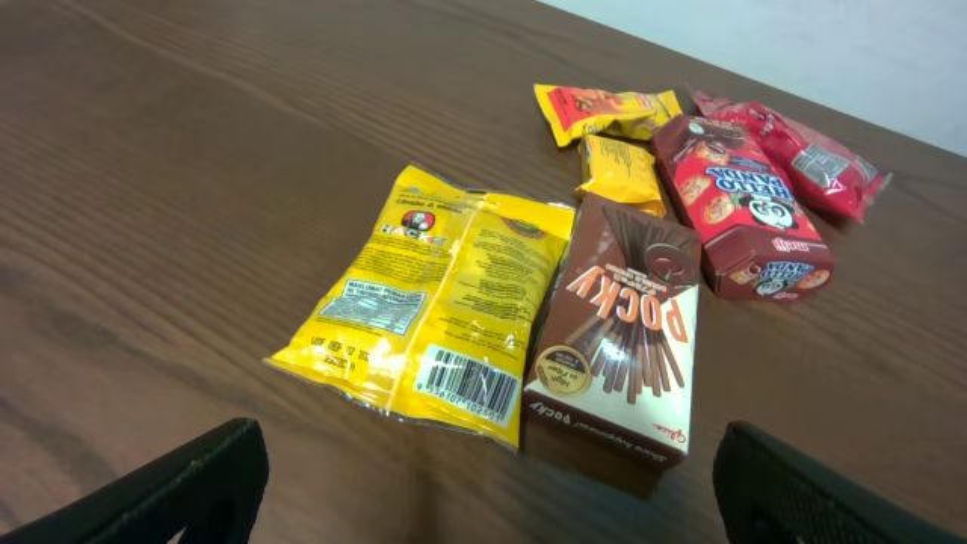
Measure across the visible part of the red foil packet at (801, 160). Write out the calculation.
Actual span ≈ 15.8 cm
Edges: (692, 93), (869, 202)
Span in the image = √((869 - 692)² + (202 - 93)²) = 208 px
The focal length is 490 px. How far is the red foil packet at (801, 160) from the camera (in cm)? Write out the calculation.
Depth = focal length × actual span / span in the image = 490 × 15.8 / 208 = 37.2 cm
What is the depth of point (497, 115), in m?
0.397
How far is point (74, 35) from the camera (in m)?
0.373
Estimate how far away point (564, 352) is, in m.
0.226
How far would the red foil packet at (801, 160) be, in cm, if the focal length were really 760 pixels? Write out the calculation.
Depth = focal length × actual span / span in the image = 760 × 15.8 / 208 = 57.7 cm
